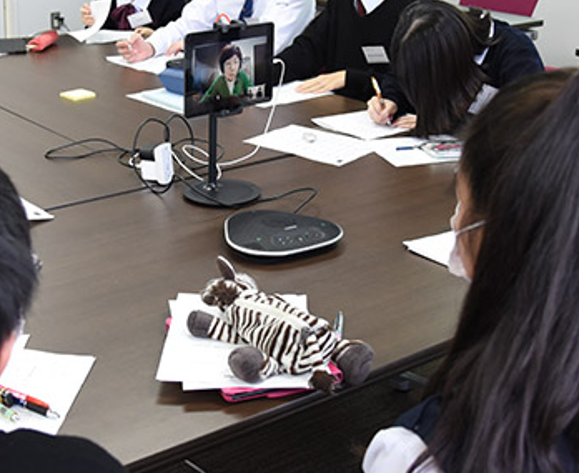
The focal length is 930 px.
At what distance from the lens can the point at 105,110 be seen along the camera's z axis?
279cm

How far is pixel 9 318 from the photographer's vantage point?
0.79 metres

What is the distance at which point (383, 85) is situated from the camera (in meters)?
2.82

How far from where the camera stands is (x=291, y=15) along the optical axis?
3.52 m

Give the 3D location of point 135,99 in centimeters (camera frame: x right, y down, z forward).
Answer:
(-49, -44, 292)

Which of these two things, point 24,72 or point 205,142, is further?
point 24,72

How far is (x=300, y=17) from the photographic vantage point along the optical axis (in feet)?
11.7

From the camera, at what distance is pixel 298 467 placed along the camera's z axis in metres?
2.37

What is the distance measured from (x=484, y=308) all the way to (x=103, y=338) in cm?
74

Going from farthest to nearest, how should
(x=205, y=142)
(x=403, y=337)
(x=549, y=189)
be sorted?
1. (x=205, y=142)
2. (x=403, y=337)
3. (x=549, y=189)

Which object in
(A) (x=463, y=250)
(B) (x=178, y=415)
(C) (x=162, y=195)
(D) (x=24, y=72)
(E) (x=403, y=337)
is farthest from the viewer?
(D) (x=24, y=72)

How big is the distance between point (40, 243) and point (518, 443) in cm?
120

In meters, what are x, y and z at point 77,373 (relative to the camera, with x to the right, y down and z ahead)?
(-0.32, 0.21, 1.40)

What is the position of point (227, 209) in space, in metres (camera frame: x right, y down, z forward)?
(-0.14, -0.06, 2.05)

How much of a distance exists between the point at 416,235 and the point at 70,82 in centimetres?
161

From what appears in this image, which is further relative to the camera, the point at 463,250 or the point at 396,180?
the point at 396,180

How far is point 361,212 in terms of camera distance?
2073 mm

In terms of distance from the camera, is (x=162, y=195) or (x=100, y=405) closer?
(x=100, y=405)

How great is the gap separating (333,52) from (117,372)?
230 centimetres

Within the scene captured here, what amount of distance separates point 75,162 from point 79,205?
319 mm

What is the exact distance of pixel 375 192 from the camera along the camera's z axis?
86.5 inches

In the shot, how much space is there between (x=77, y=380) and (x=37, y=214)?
69cm

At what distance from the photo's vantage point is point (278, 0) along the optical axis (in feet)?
11.7
